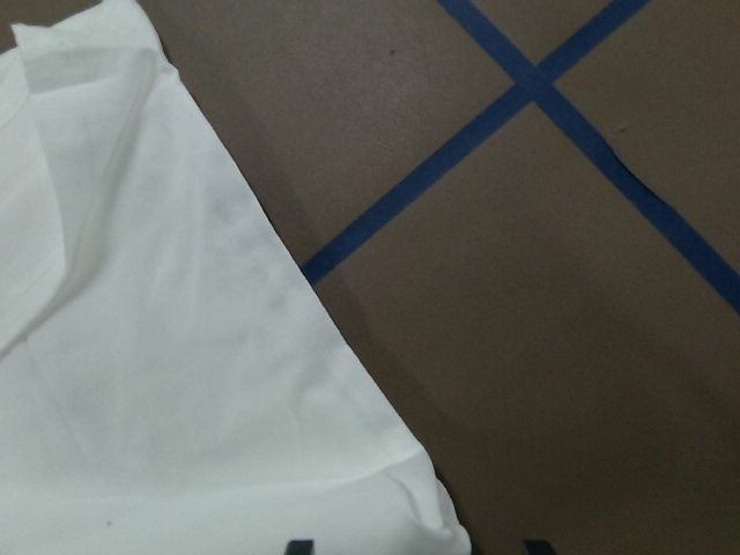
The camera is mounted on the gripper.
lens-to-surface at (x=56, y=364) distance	9.5 inches
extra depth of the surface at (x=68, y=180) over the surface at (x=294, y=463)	1.4 inches
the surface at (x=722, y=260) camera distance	7.7 inches
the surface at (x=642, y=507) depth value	7.6 inches
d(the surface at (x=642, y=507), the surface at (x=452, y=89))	6.9 inches
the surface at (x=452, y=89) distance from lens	8.8 inches
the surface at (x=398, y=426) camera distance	8.2 inches
